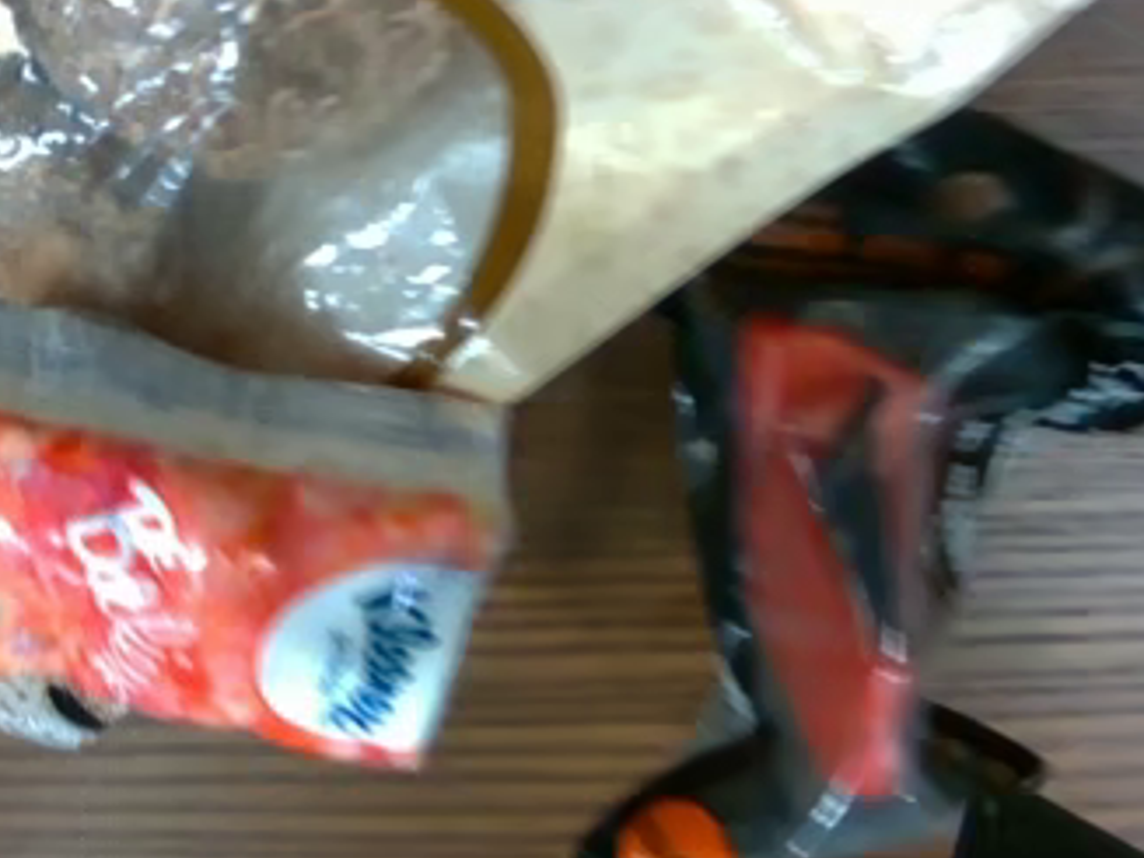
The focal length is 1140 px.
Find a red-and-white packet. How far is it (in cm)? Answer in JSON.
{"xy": [201, 537], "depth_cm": 12.3}
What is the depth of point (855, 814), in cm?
14.7
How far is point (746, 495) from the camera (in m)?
0.151
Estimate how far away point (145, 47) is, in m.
0.119
